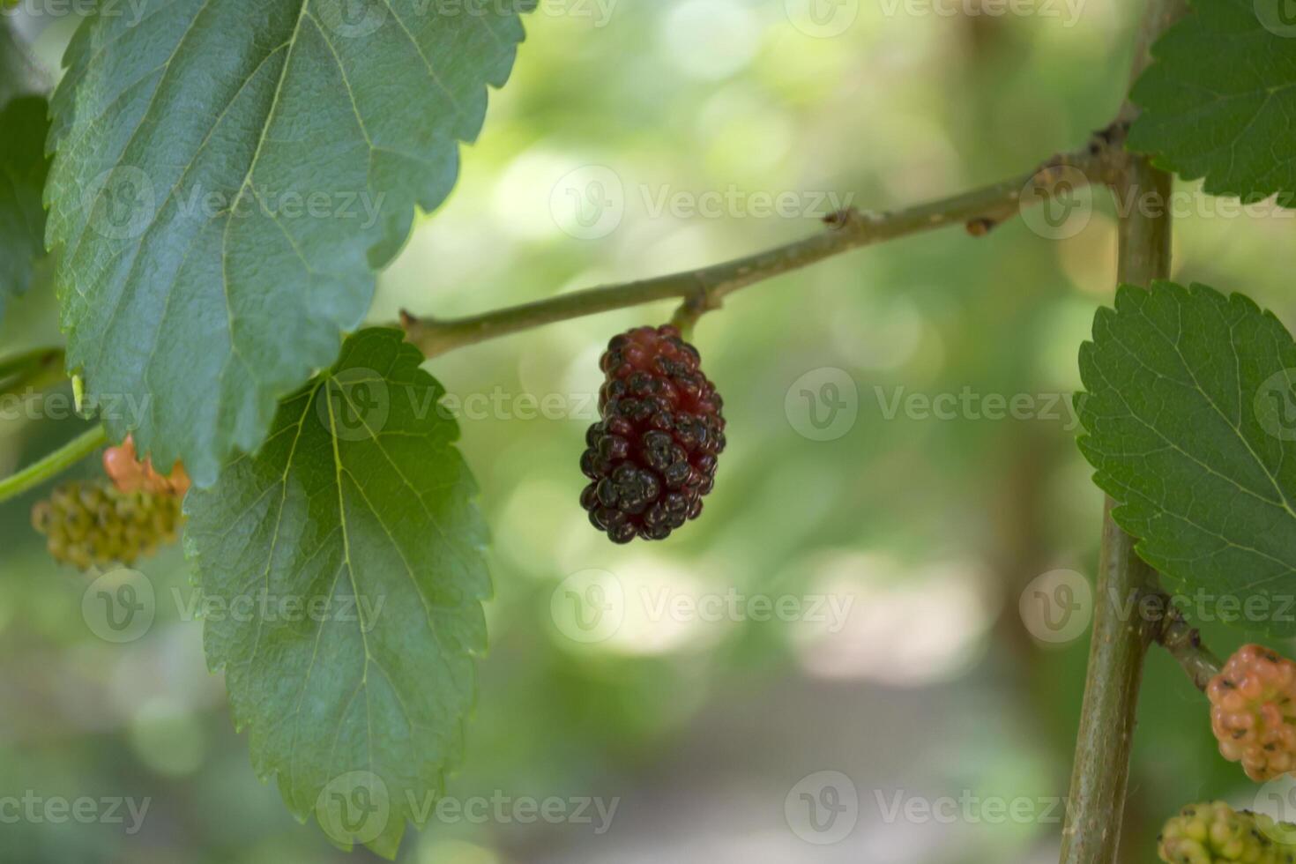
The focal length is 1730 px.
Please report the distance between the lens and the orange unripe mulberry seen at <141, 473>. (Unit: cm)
21.0 cm

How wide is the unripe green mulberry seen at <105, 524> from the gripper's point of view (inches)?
0.4 in

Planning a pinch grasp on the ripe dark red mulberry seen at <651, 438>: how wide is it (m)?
0.015 m

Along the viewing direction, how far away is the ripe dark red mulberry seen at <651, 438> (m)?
0.190 m

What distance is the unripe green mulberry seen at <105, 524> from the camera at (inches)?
8.5 in

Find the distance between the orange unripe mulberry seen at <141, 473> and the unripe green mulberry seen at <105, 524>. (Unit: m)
0.011 m

